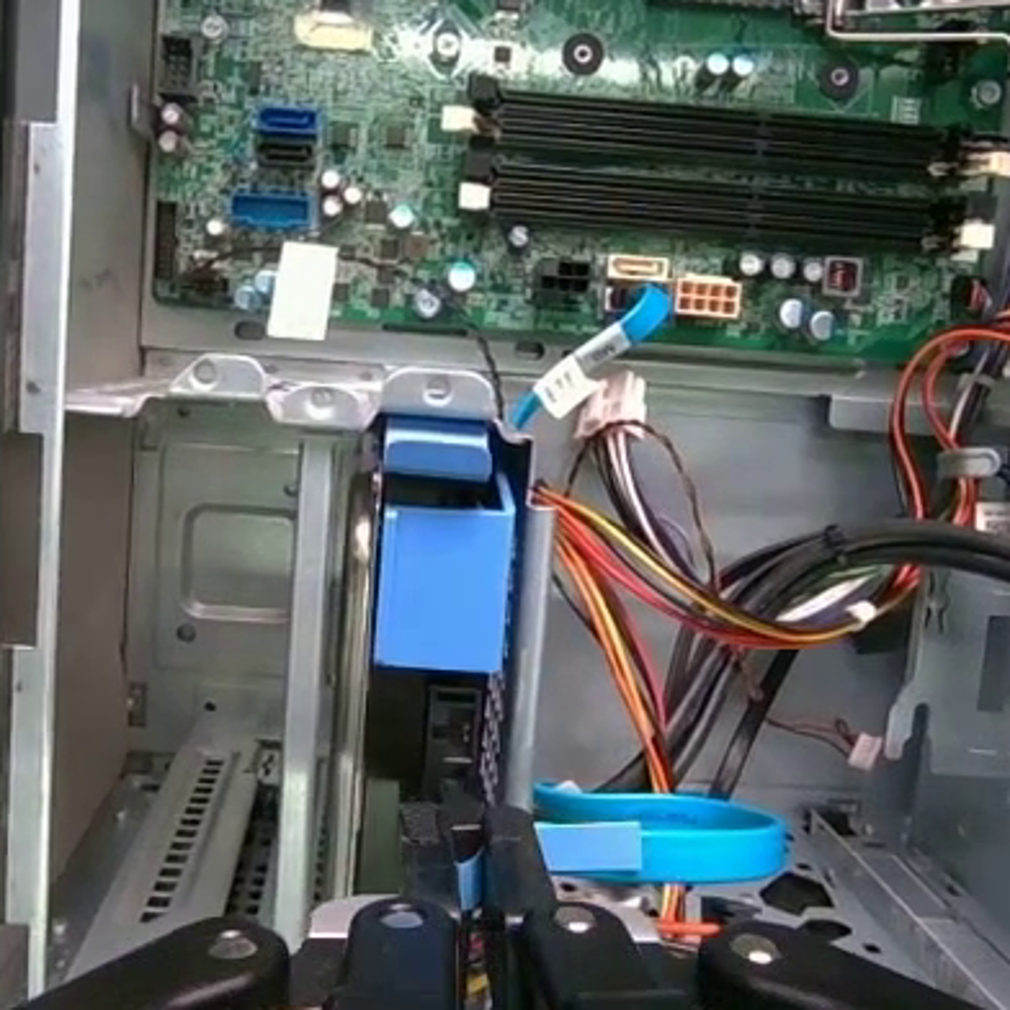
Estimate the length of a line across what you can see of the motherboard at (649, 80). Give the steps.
Physical size ≈ 24.3 cm
Endpoints: (160, 48), (1000, 103)
Size in pixels = sqrt((1000 - 160)^2 + (103 - 48)^2) = 842 px
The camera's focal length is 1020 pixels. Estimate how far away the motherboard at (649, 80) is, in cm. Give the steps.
Depth = focal length * physical size / size in pixels = 1020 * 24.3 / 842 = 29.4 cm
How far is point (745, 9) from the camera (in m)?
0.29
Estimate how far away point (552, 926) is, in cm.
11.0
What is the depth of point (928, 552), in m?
0.25
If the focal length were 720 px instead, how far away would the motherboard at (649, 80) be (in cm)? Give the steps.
Depth = focal length * physical size / size in pixels = 720 * 24.3 / 842 = 20.8 cm
